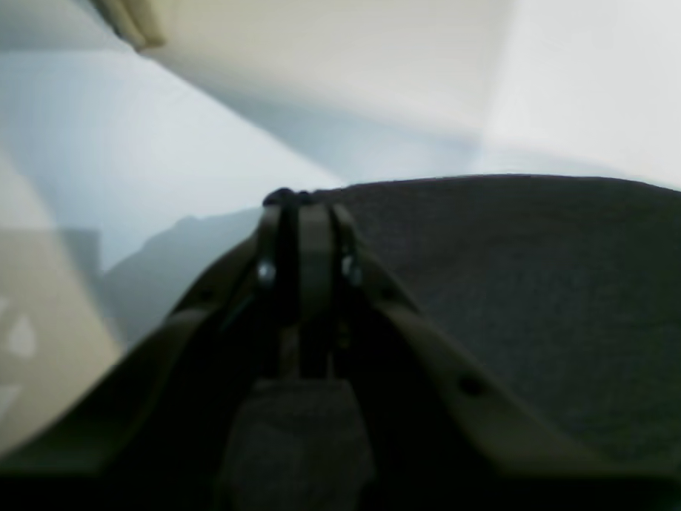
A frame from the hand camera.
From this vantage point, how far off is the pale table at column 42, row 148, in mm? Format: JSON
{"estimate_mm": 198}
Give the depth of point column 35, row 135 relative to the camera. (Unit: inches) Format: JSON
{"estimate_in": 7.8}
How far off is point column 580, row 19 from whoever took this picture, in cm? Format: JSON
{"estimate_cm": 22.9}
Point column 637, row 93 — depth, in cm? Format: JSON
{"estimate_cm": 23.5}
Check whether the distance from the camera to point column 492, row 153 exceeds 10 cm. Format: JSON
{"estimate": true}
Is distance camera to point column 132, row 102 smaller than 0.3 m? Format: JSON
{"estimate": true}
